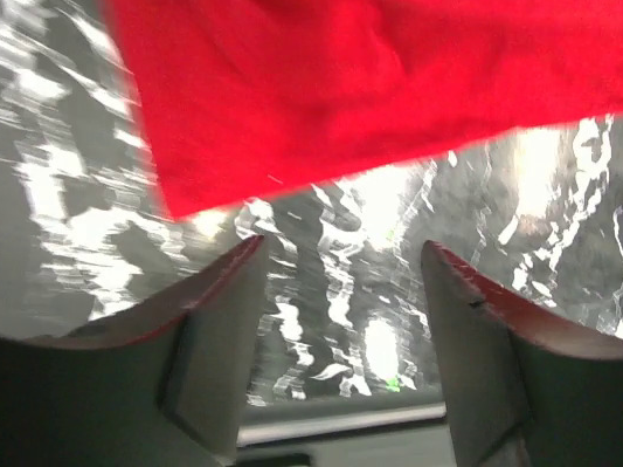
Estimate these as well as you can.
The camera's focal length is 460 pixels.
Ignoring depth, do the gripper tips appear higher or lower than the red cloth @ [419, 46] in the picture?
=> In the picture, the gripper tips appear lower than the red cloth @ [419, 46].
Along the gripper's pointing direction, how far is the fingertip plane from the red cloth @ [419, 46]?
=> Something like 128 millimeters.
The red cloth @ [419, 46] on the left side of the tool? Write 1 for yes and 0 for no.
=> 0
